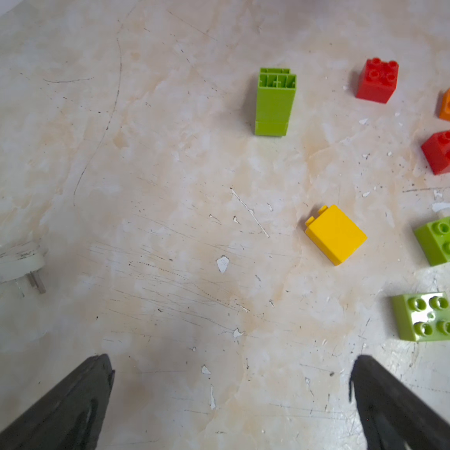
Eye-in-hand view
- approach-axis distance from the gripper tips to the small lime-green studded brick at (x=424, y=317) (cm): 7.9
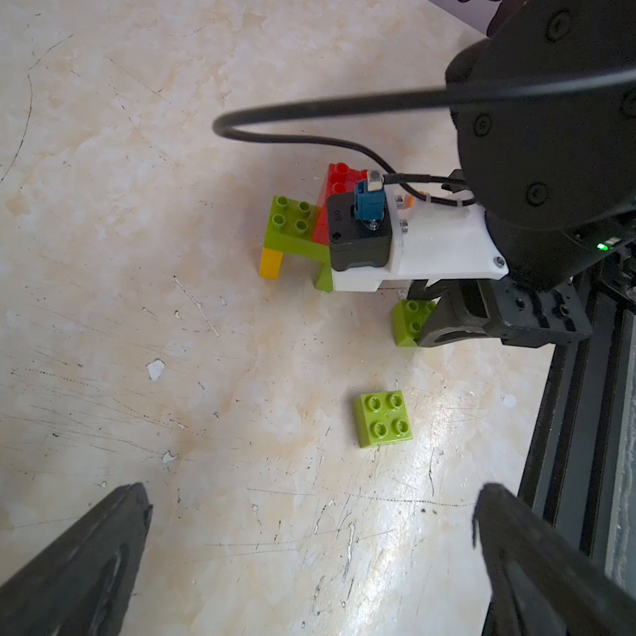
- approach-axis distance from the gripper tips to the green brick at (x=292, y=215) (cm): 18.8
